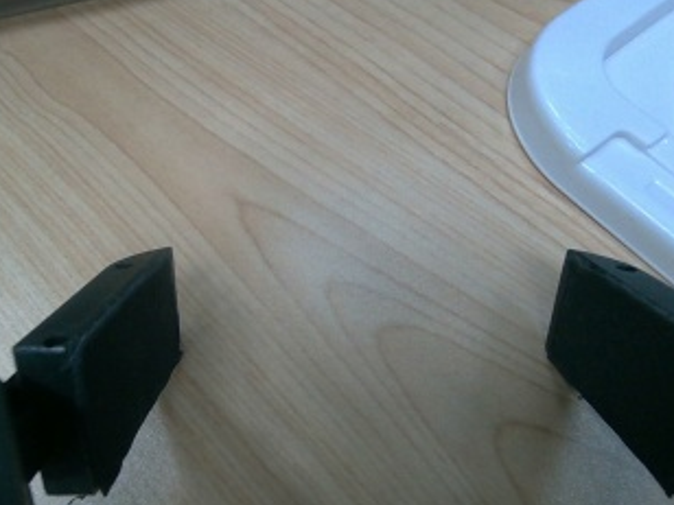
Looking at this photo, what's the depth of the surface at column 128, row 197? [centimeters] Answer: 11.8 cm.
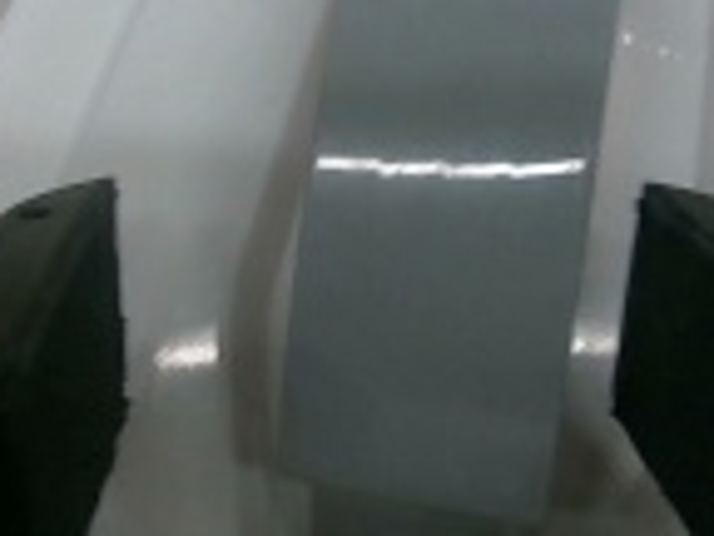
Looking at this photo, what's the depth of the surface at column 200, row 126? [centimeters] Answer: 14.0 cm.
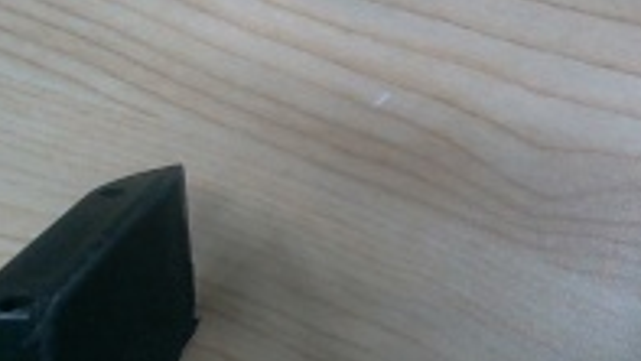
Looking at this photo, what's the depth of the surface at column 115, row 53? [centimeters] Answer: 12.8 cm.
